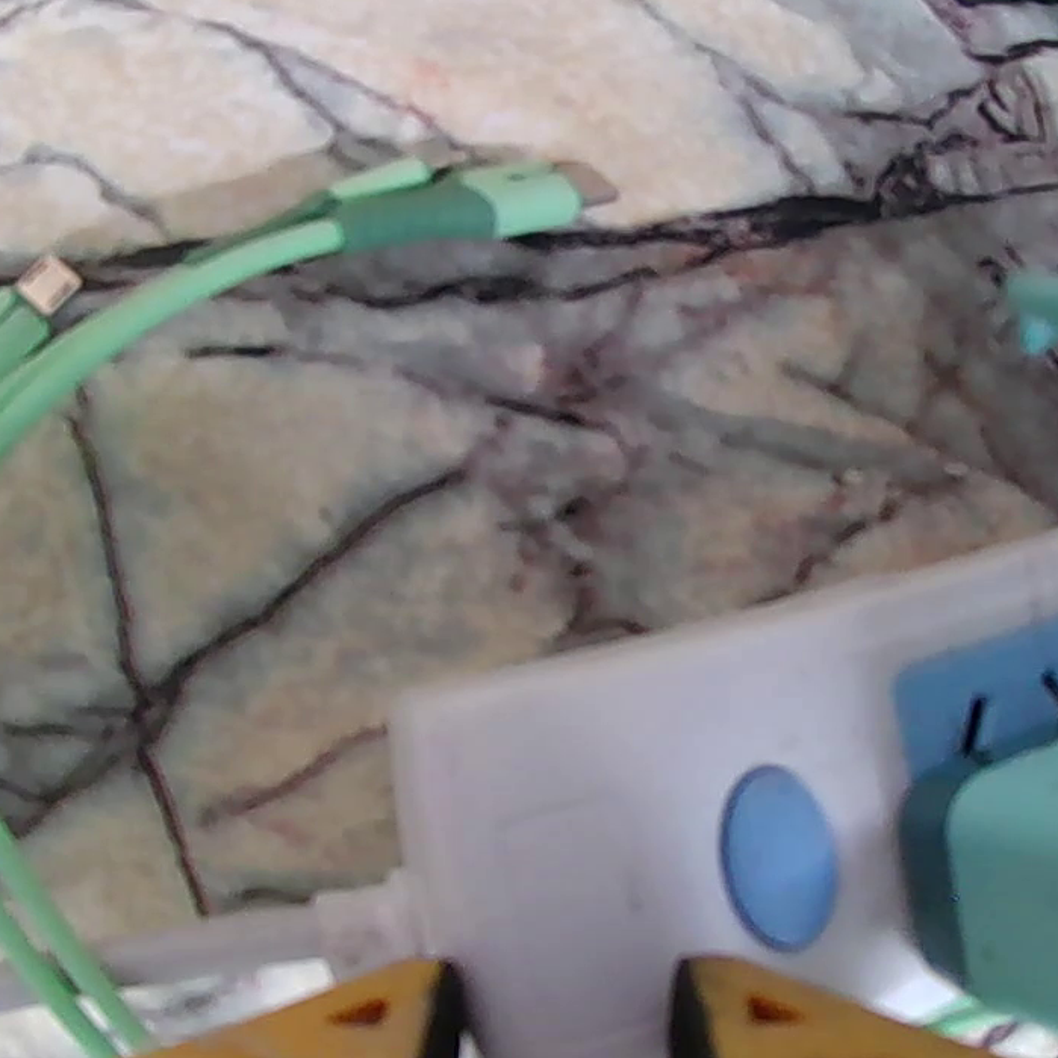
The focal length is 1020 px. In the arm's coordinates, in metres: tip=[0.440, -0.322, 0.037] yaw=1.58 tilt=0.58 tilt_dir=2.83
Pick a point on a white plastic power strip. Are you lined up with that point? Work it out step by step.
White plastic power strip: at (559, 789)
Where the gripper would land: (517, 965)
Error right in the image ≈ 0.004 m
Error up in the image ≈ 0.019 m
Image right, in the arm's axes = (cos(yaw), sin(yaw)) = (cos(1.58), sin(1.58)) = (-0.009, 1.000)
Image up, in the arm's axes = (-sin(yaw), cos(yaw)) = (-1.000, -0.009)
Move = error right × image right + error up × image up = 0.004 × (-0.009, 1.000) + 0.019 × (-1.000, -0.009) = (-0.019, 0.004) m
Target = tip + move = (0.440, -0.322) + (-0.019, 0.004) = (0.421, -0.318) m
Length of the move = √((-0.019)² + 0.004²) = 0.019 m
Lined up (within 0.02 m)? 0.019 < 0.02, so yes
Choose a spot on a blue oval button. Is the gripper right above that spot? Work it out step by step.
Blue oval button: at (774, 843)
Where the gripper would land: (517, 965)
Error right in the image ≈ 0.026 m
Error up in the image ≈ 0.012 m
Image right, in the arm's axes = (cos(yaw), sin(yaw)) = (cos(1.58), sin(1.58)) = (-0.009, 1.000)
Image up, in the arm's axes = (-sin(yaw), cos(yaw)) = (-1.000, -0.009)
Move = error right × image right + error up × image up = 0.026 × (-0.009, 1.000) + 0.012 × (-1.000, -0.009) = (-0.012, 0.026) m
Target = tip + move = (0.440, -0.322) + (-0.012, 0.026) = (0.428, -0.296) m
Length of the move = √((-0.012)² + 0.026²) = 0.029 m
Lined up (within 0.02 m)? 0.029 ≥ 0.02, so no
